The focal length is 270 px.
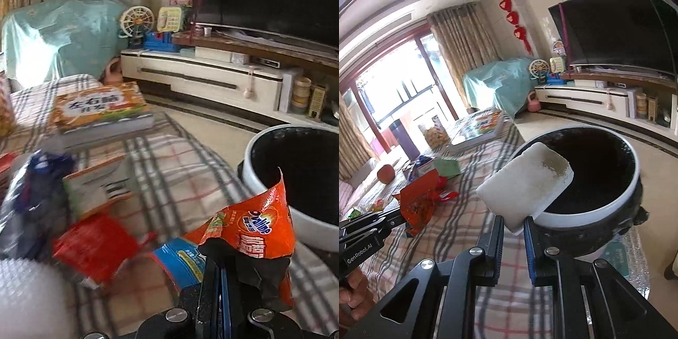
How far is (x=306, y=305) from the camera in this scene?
0.156 metres

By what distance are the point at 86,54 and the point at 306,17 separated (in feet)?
4.457

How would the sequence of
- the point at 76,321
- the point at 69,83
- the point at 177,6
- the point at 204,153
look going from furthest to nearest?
1. the point at 177,6
2. the point at 69,83
3. the point at 204,153
4. the point at 76,321

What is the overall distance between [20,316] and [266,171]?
31.2cm

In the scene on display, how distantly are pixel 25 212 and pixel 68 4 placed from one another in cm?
226.5

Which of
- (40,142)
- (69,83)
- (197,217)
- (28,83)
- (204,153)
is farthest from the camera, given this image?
(28,83)

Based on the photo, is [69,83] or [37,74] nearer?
[69,83]

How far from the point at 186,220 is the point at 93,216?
0.088 metres

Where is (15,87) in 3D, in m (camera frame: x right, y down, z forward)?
(-1.357, -0.725, 1.957)

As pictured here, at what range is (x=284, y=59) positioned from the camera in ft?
3.852

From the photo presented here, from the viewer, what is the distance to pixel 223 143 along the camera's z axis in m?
1.303

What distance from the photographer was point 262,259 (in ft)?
0.312

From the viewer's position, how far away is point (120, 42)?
1.779m

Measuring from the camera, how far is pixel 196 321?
7.4cm

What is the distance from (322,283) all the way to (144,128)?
0.294 meters

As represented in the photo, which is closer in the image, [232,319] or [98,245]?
[232,319]

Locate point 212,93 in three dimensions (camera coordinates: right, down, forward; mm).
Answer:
(240, -444, 1503)

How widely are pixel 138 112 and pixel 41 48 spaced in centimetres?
164.8

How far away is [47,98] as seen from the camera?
0.551m

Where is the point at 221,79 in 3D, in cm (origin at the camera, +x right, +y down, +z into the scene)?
(27.6, -50.8, 142.6)

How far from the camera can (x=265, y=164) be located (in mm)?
327

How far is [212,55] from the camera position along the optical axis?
1436 mm
